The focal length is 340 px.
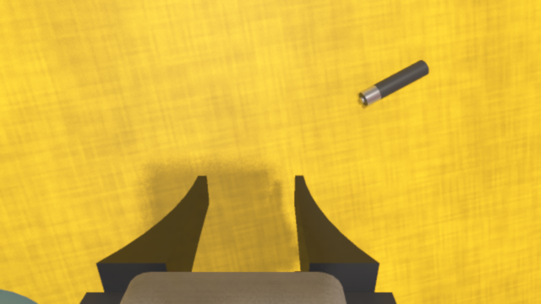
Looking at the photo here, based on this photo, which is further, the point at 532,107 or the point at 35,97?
the point at 532,107

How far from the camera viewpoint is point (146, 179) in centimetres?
21.4

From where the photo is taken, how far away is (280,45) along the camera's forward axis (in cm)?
20.7

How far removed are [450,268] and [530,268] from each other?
6.8 centimetres

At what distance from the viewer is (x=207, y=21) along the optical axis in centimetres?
19.9

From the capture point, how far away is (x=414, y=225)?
246 mm

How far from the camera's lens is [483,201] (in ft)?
0.82

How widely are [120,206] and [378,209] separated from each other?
6.78 inches

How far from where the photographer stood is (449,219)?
249mm

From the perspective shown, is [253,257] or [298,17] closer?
[298,17]

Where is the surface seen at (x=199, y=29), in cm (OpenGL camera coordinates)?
(-4.1, 7.2, -19.9)

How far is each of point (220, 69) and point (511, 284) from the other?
27.6 cm

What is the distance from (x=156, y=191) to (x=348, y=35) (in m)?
0.15

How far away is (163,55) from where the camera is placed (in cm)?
20.0

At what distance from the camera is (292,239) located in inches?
9.29

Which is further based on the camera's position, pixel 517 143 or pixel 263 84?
pixel 517 143

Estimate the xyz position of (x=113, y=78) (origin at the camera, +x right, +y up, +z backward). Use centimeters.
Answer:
(-9.1, 4.3, -19.9)
